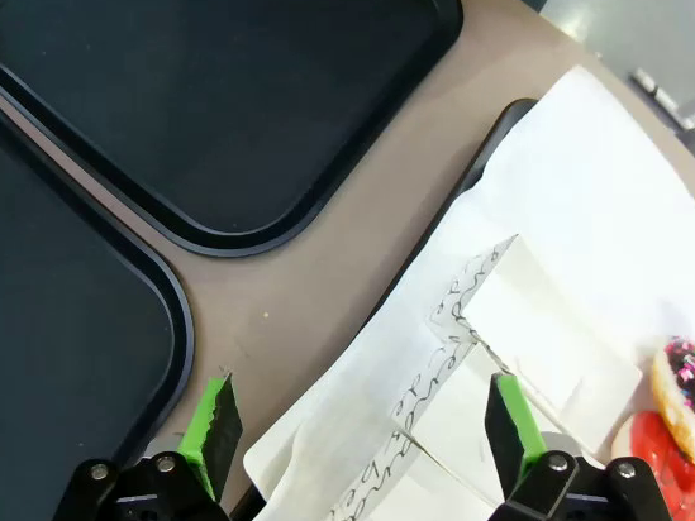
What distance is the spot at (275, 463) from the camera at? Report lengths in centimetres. Roughly 20.2 cm.
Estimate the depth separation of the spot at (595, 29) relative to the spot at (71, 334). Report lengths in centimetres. Roughly 84.3 cm.
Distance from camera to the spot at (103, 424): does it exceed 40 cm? No.
